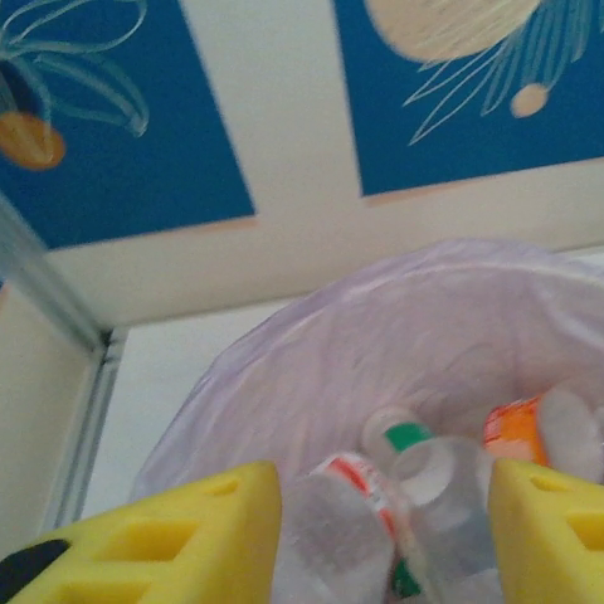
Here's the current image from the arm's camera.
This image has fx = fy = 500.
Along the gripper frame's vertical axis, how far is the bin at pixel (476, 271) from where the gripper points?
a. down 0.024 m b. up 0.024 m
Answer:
a
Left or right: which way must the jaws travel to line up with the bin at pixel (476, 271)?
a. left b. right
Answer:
b
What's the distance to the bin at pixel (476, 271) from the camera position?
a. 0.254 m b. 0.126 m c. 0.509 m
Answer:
a
